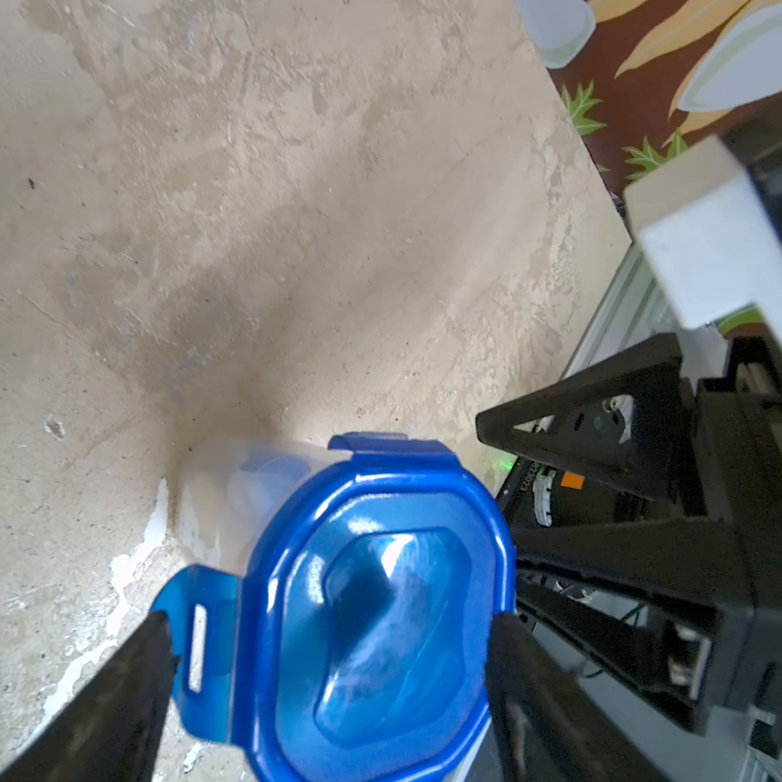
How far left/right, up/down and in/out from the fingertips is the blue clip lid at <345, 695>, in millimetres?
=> right by 3 mm, down by 22 mm, forward by 2 mm
